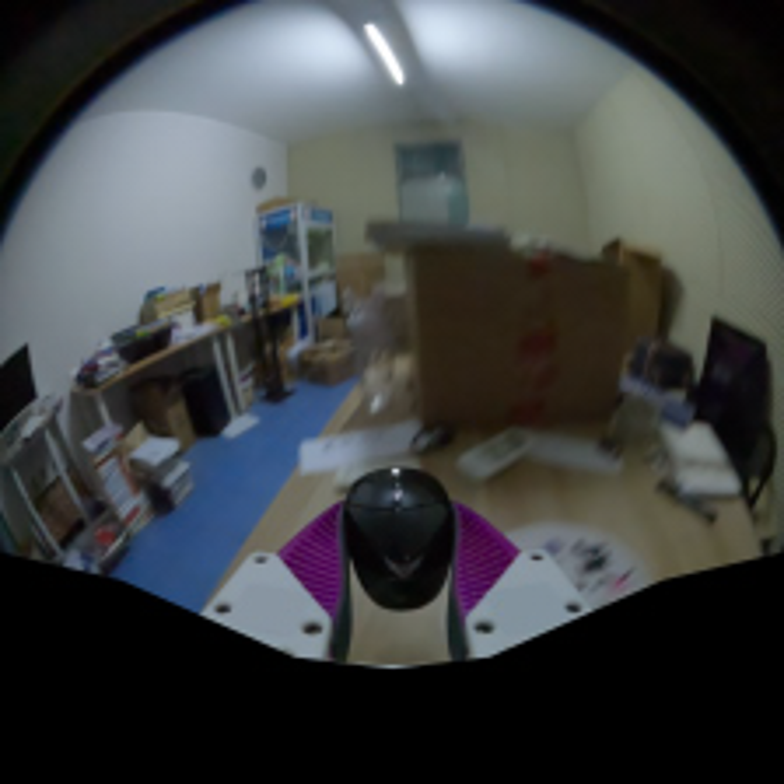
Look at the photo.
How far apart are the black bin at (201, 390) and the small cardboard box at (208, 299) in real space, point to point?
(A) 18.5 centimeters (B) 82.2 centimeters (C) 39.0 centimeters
(B)
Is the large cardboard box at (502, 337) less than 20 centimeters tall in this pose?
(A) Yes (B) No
(B)
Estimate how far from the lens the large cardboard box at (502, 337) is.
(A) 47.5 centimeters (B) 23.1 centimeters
(A)
